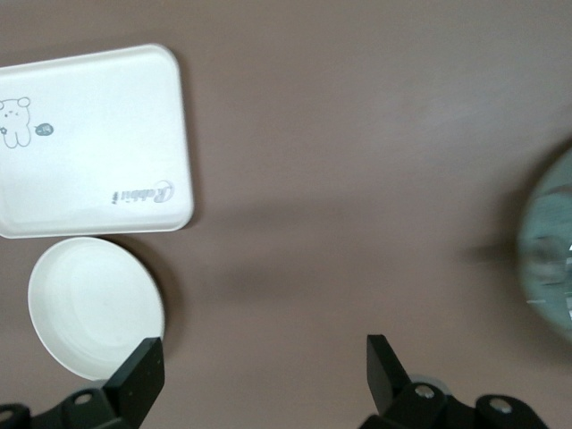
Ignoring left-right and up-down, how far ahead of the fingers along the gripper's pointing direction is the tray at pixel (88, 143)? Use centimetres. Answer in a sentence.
Projected onto the approach axis, the distance from the fingertips to the tray at pixel (88, 143) comes to 28.6 centimetres.
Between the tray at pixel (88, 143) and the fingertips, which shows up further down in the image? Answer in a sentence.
In the image, the fingertips appear further down.
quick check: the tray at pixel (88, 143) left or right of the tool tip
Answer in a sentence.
The tray at pixel (88, 143) is positioned to the gripper's left.
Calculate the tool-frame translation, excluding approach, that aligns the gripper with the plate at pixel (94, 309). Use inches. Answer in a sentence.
In the gripper's frame, pointing the fingers straight at the plate at pixel (94, 309) calls for a shift of 10.0 inches to the left and 4.2 inches down.
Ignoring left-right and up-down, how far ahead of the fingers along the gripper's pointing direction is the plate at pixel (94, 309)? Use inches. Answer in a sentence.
The axial distance from the jaws to the plate at pixel (94, 309) is 11.9 inches.
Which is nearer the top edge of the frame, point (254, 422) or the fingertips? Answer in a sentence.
The fingertips are nearer the top of the frame than point (254, 422).
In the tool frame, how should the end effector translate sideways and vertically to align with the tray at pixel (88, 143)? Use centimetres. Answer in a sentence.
To center the tray at pixel (88, 143) on the tool axis, the gripper moves 23.7 centimetres to the left and 11.9 centimetres up.
